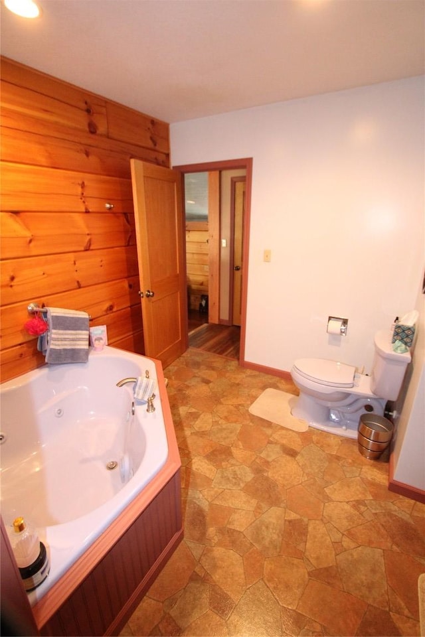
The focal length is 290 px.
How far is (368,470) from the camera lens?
184cm

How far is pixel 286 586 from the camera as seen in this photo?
1.25 metres

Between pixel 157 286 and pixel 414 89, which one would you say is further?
pixel 157 286

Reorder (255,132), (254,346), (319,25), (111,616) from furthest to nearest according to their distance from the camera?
(254,346) > (255,132) > (319,25) > (111,616)

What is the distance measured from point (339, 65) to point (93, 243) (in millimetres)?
1982

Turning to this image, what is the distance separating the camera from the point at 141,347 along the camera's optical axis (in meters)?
2.89

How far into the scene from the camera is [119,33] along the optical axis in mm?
1410

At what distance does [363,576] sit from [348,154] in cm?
254

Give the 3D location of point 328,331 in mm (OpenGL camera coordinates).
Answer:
(996, -111, -2459)

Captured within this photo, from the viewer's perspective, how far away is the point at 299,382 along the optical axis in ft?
7.14

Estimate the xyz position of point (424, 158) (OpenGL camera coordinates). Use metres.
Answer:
(1.42, 1.07, -1.92)

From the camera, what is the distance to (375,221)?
84.4 inches

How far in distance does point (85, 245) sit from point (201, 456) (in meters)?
1.76

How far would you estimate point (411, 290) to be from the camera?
2125 mm

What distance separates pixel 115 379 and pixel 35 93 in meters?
1.91

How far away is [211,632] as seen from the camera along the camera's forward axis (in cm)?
111

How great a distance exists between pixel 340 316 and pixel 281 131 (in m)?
1.59

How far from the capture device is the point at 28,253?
1.82m

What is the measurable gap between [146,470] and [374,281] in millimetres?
2078

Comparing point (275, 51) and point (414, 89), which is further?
point (414, 89)

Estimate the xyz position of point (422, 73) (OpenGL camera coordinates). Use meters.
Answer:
(1.32, 1.54, -1.79)

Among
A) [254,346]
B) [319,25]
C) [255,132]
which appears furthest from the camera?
[254,346]

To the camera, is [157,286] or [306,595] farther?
[157,286]
